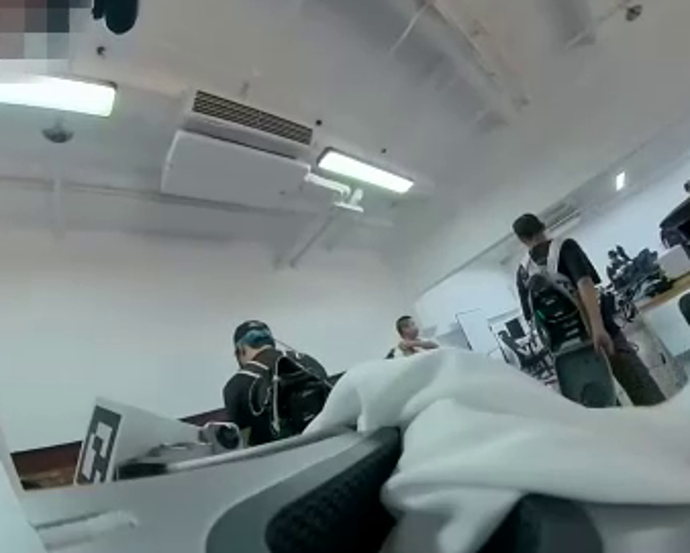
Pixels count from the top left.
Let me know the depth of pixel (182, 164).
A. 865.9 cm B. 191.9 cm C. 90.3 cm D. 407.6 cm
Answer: B.
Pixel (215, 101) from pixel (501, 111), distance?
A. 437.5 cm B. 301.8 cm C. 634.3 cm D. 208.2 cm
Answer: B.
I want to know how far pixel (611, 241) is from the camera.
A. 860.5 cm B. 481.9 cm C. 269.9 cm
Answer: B.
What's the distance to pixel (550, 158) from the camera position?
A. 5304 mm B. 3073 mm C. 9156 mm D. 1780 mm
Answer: B.
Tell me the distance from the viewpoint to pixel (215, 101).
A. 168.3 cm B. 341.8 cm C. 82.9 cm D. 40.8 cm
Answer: A.
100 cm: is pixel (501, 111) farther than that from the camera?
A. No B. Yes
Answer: B.
